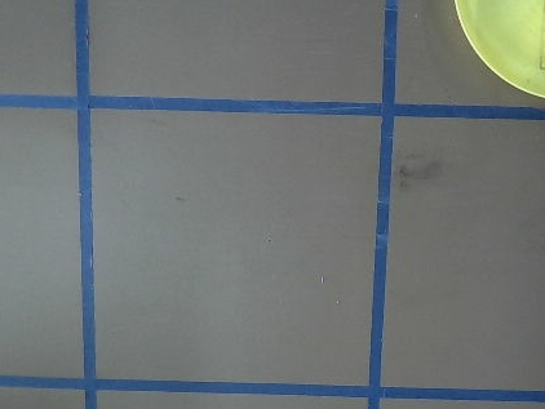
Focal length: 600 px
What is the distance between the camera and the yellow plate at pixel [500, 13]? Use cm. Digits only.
45.6
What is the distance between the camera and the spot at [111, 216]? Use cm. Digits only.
50.7
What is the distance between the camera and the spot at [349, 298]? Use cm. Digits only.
49.6
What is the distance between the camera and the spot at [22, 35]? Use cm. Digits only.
49.7
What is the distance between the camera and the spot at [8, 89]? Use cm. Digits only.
50.3
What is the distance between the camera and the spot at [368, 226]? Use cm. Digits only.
48.8
